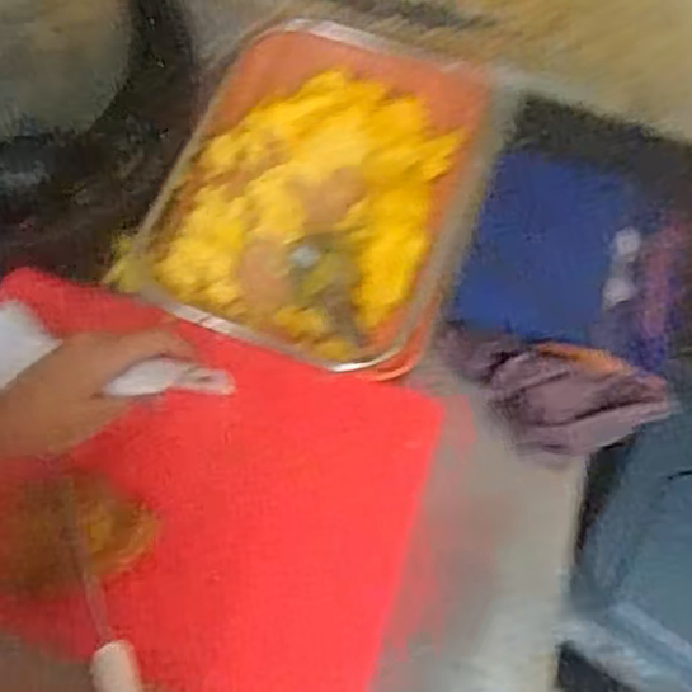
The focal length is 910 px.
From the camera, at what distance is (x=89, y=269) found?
681mm

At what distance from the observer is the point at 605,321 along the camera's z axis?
68.3 cm

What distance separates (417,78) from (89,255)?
30.4cm

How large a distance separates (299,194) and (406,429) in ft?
0.696

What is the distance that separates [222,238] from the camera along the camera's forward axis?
691 mm

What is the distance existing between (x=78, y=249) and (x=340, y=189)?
214mm

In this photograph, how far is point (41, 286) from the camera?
0.667 meters

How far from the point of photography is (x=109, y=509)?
58.8 cm

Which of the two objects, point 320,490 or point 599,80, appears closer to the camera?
point 320,490

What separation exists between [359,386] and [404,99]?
251mm

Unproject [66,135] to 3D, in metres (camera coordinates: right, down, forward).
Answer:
(-0.211, -0.159, 0.661)

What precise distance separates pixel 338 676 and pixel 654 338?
1.076 feet

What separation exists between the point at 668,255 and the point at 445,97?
21.4cm

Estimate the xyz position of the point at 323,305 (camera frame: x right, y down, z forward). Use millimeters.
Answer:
(-18, -31, 684)

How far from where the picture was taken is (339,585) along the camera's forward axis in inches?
24.52

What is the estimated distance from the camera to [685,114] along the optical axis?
0.773m

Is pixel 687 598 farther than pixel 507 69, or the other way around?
pixel 687 598

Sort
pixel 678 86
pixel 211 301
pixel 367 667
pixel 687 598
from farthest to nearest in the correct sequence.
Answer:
pixel 687 598
pixel 678 86
pixel 211 301
pixel 367 667

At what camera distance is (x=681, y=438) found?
0.949 meters

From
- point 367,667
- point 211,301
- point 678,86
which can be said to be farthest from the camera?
point 678,86

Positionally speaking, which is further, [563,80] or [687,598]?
[687,598]

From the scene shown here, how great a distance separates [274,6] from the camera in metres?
0.758

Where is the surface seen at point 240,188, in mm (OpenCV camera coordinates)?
(-85, -127, 722)
